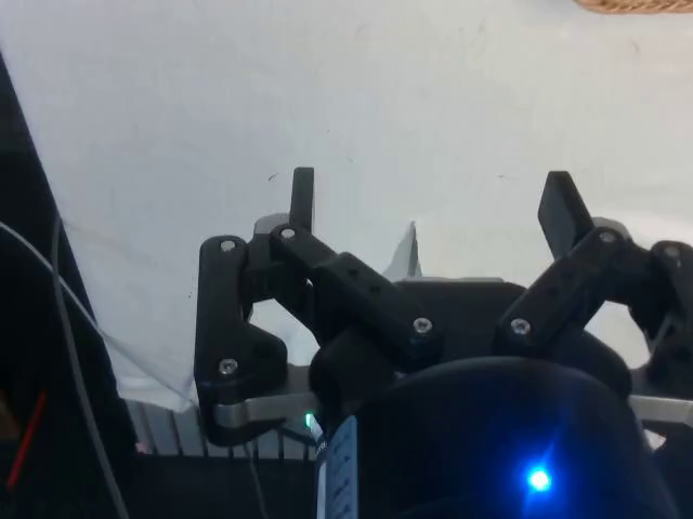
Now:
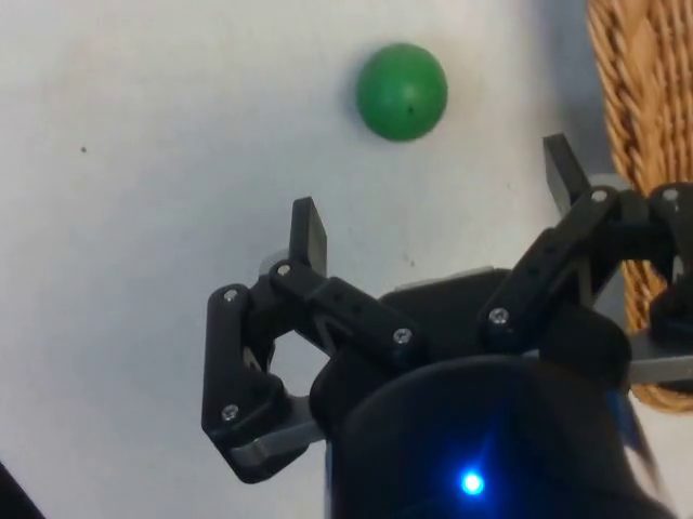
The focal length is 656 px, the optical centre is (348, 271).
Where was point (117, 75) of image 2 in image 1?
out of view
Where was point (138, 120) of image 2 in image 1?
out of view
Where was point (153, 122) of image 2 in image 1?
out of view
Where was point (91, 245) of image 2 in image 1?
out of view
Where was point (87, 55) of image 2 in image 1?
out of view
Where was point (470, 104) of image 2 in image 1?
out of view
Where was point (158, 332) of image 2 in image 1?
out of view
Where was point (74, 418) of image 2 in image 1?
out of view
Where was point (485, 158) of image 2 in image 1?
out of view
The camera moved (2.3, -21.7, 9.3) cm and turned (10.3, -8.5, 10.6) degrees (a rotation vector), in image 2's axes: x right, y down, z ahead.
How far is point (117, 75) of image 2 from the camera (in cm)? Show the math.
In image 1: out of view, so can't triangulate
Estimated depth ≈ 32.7 cm
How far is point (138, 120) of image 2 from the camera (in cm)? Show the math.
In image 1: out of view, so can't triangulate
Estimated depth ≈ 34.1 cm
